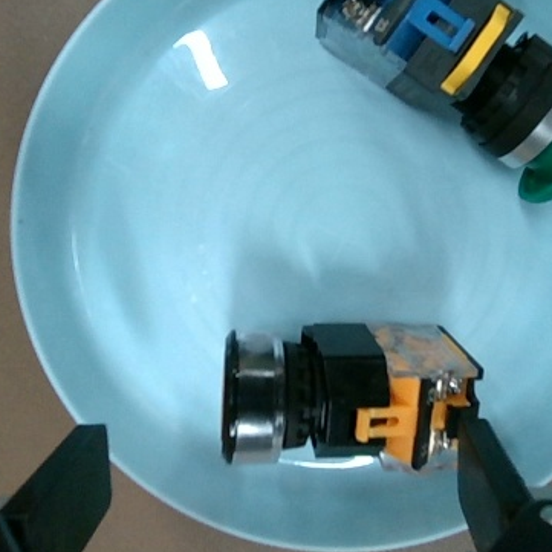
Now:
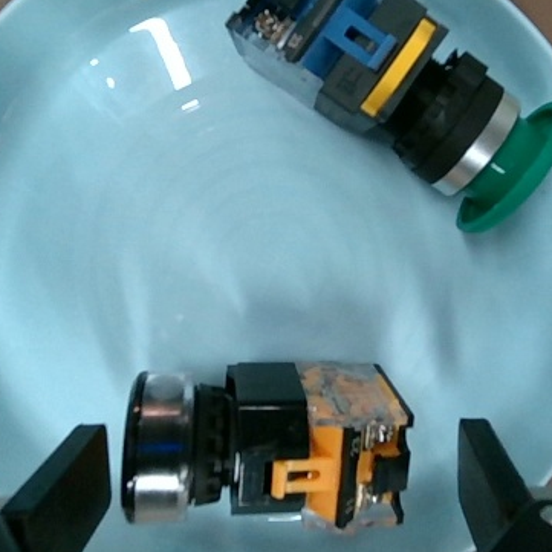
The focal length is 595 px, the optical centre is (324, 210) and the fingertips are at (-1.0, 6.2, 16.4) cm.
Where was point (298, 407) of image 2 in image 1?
[378, 361]
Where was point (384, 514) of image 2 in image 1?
[453, 459]
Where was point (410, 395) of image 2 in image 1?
[473, 352]
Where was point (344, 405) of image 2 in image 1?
[418, 360]
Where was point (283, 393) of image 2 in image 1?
[362, 349]
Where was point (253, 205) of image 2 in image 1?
[326, 178]
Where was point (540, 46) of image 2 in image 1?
out of view
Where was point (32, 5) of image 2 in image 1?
out of view
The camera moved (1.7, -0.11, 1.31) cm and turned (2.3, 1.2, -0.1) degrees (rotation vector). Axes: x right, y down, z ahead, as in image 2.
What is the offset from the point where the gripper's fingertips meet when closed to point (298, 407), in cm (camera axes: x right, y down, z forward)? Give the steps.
In image 1: (378, 361)
Lens distortion: small
With the camera's turn undone = (378, 361) rotated by (-2.3, -1.2, 0.1) degrees = (366, 387)
Parallax in x = 366 - 298 = 68 px
Pixels from centre = 366 - 324 = 42 px
Depth = (focal length * move right - pixels from centre * move ahead) / parallax = (595 * 1.7 - 42 * 1.31) / 68 = (1011.5 - 55.02) / 68 = 956.48 / 68 = 14.1 cm
Right of the camera = (x - centre x) * depth / focal length = (298 - 324) * 14.1 / 595 = -0.6 cm
Down from the camera = (y - centre y) * depth / focal length = (407 - 210) * 14.1 / 595 = 4.7 cm
From the fingertips = (right, down, depth) - fingertips = (-0.6, 4.7, 14.1) - (-1.0, 6.2, 16.4) = (0.4, -1.5, -2.3) cm
Between the fingers? maybe
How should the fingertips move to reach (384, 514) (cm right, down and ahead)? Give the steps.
In image 1: (453, 459)
Lens distortion: small
With the camera's turn undone = (453, 459) rotated by (-2.3, -1.2, 0.1) degrees = (442, 487)
Parallax in x = 442 - 384 = 58 px
Pixels from centre = 442 - 324 = 118 px
Depth = (focal length * move right - pixels from centre * move ahead) / parallax = (595 * 1.7 - 118 * 1.31) / 58 = (1011.5 - 154.58) / 58 = 856.92 / 58 = 14.8 cm
Right of the camera = (x - centre x) * depth / focal length = (384 - 324) * 14.8 / 595 = 1.5 cm
Down from the camera = (y - centre y) * depth / focal length = (514 - 210) * 14.8 / 595 = 7.6 cm
From the fingertips = (right, down, depth) - fingertips = (1.5, 7.6, 14.8) - (-1.0, 6.2, 16.4) = (2.5, 1.4, -1.6) cm
Between the fingers? maybe
